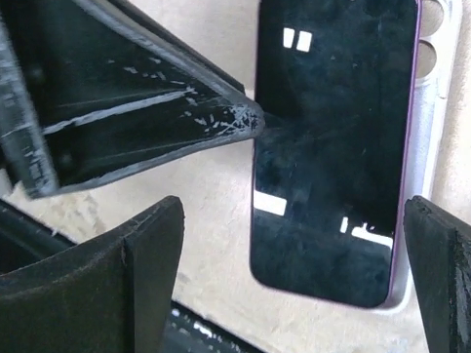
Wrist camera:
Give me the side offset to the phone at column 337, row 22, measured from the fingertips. right by 0.7in
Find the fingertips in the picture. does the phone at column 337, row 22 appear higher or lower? higher
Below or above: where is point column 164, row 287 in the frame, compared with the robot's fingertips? below
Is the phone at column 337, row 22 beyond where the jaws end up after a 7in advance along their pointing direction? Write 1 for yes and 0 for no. 0
